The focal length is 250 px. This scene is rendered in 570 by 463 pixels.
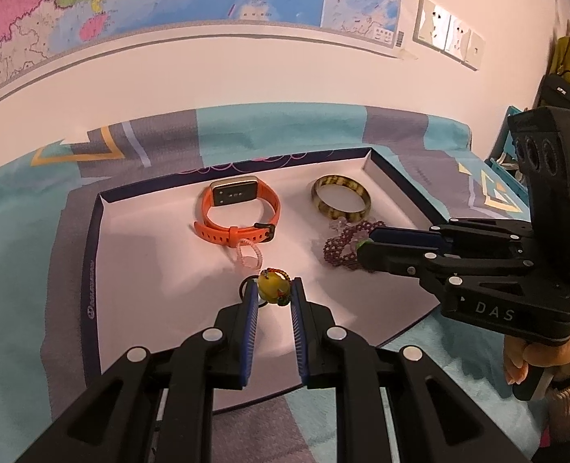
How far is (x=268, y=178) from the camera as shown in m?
0.24

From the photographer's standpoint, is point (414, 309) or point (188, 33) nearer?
point (414, 309)

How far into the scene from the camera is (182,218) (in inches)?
8.07

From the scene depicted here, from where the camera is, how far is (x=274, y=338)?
0.495ft

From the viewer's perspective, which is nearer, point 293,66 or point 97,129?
point 97,129

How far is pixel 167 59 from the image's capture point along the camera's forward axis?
21.2 cm

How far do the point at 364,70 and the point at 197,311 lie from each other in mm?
381

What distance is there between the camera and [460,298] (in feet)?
0.30

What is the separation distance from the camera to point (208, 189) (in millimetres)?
204

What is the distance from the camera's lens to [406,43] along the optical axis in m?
0.29

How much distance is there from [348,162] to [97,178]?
1.036ft

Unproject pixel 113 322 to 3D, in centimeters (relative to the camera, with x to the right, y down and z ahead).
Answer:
(-11.8, 6.5, 13.5)

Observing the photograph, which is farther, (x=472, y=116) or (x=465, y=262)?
(x=472, y=116)

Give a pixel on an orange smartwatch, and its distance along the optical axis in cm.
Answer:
(238, 209), 22.1 cm

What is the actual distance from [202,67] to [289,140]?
0.504ft

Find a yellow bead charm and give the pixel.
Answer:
[273,286]

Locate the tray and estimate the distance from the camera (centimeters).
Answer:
[140, 269], 16.6 centimeters

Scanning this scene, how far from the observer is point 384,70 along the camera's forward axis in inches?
12.46

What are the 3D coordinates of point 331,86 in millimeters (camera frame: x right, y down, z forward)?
(71, -209, 316)

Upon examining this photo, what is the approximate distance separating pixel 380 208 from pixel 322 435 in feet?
0.71

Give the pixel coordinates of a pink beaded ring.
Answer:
[246, 252]
